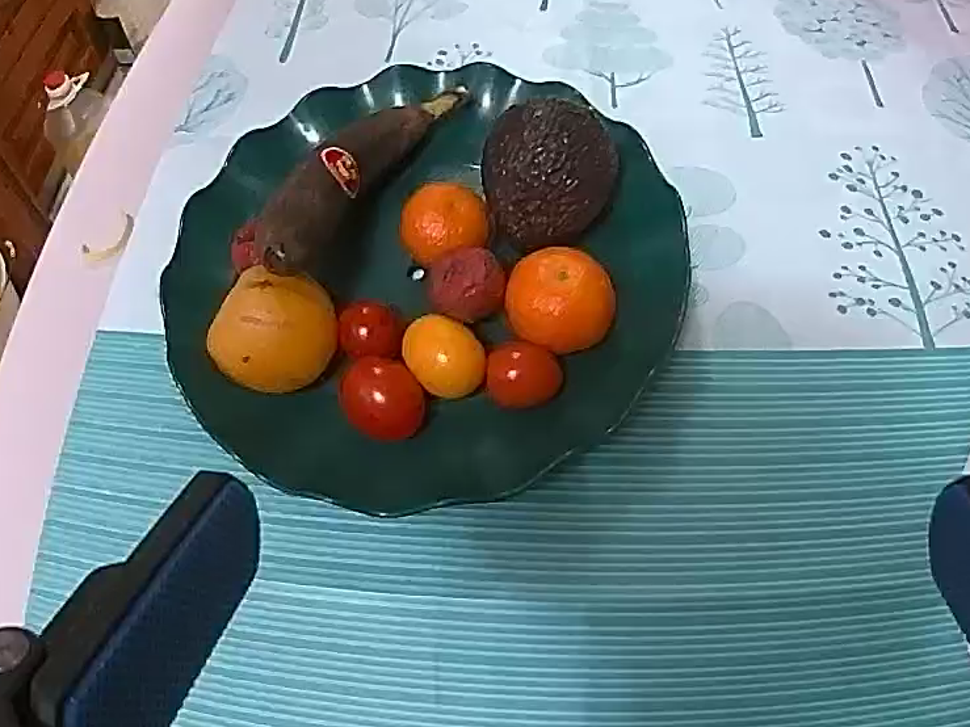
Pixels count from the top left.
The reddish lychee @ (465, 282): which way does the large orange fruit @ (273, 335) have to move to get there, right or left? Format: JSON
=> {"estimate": "right"}
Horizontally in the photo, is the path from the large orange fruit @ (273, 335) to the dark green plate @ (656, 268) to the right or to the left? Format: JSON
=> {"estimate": "right"}
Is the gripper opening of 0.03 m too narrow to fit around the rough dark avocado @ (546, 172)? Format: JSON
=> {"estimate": true}
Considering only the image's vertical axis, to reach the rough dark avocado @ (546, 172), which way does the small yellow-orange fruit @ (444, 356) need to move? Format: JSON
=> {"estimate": "up"}
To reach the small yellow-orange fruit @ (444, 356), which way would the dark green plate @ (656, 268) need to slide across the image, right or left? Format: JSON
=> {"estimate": "left"}
